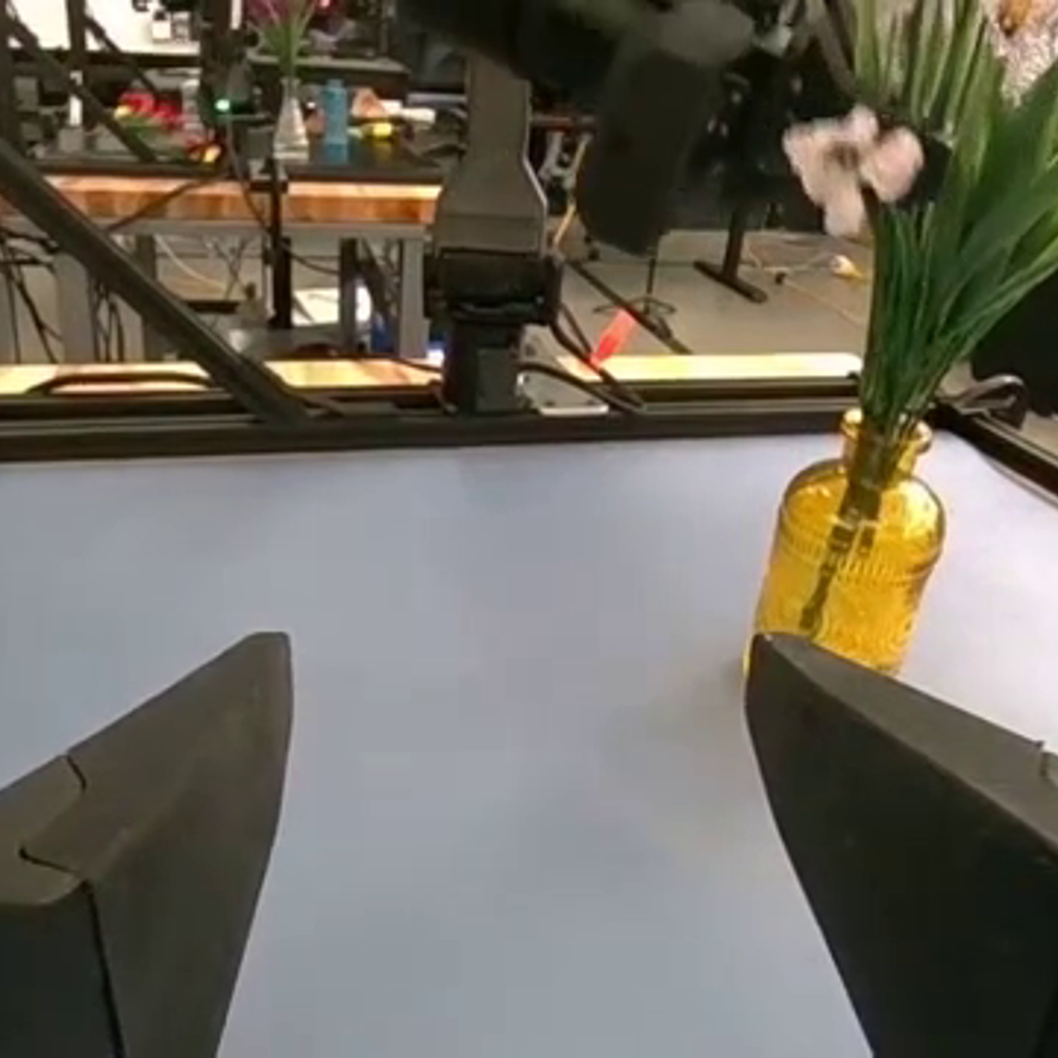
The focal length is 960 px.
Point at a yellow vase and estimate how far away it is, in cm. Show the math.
Pixel: (853, 545)
Endpoints: (781, 510), (937, 562)
Size in the image = √((937 - 781)² + (562 - 510)²) = 164 px
Actual size ≈ 6.4 cm
Distance = focal length × actual size / size in the image = 960 × 6.4 / 164 = 37.5 cm
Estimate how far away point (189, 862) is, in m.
0.076
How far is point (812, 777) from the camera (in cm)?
9.1
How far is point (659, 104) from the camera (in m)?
0.248
